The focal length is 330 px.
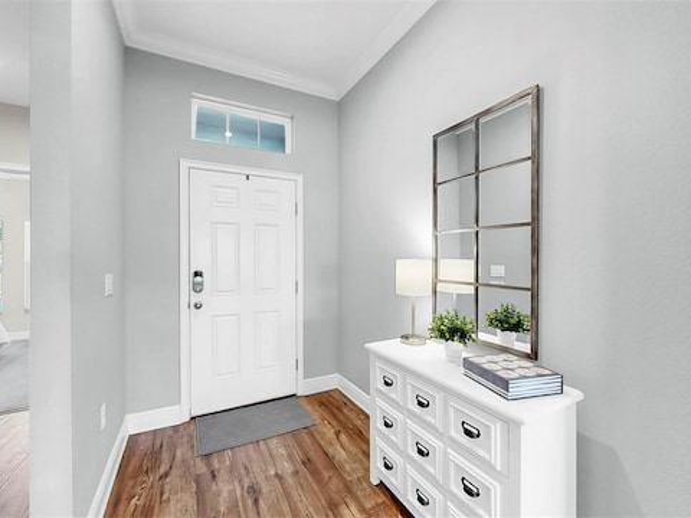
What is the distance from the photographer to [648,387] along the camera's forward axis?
3.73ft

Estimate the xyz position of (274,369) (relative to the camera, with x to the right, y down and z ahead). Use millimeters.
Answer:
(-642, 975, 2901)

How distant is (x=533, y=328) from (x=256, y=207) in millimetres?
2203

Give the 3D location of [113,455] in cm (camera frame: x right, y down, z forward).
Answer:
(-135, 113, 185)

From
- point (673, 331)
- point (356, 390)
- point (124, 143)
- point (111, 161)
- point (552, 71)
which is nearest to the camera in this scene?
point (673, 331)

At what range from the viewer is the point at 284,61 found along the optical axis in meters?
2.68

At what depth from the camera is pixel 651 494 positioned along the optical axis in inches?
44.8

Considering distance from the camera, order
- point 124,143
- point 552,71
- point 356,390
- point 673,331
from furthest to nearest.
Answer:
1. point 356,390
2. point 124,143
3. point 552,71
4. point 673,331

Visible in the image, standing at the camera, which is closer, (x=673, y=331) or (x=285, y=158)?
(x=673, y=331)

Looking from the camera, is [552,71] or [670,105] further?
[552,71]

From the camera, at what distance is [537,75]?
147 centimetres

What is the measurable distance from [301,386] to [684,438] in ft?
8.17

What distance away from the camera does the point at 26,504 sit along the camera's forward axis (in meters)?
1.70

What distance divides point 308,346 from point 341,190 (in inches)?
58.6

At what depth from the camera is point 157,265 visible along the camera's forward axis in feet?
8.01

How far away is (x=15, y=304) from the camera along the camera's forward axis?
4807 millimetres

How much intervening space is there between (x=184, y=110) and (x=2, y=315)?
4919 millimetres

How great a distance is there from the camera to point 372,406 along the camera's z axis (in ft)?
6.12

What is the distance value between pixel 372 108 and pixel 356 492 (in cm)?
265

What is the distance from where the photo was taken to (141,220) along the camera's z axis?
238 centimetres

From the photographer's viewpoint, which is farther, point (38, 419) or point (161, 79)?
point (161, 79)

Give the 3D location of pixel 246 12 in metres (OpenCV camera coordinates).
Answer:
(-0.66, -1.63, 2.15)

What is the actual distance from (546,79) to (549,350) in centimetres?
114
